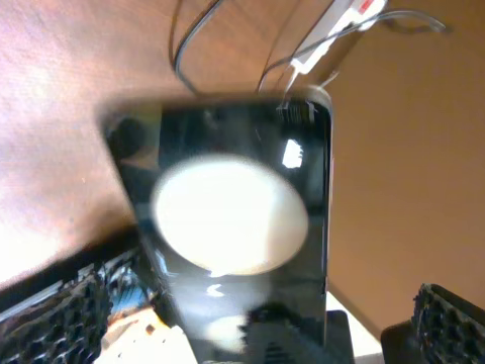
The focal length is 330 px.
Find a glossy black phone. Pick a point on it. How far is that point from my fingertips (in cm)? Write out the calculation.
Where the fingertips would meet: at (265, 299), depth ≈ 9.5 cm
Glossy black phone: at (238, 203), depth ≈ 11.5 cm
Ahead = object depth − fingertip depth = 11.5 − 9.5 = 2.0 cm
Right of the fingertips ≈ -0.9 cm
Down from the fingertips ≈ -2.6 cm
Total distance = √(ahead² + right² + down²) = √(2.0² + (-0.9)² + (-2.6)²) = 3.4 cm
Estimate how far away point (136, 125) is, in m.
0.10
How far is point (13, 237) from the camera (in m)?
0.26
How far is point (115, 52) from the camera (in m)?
0.21
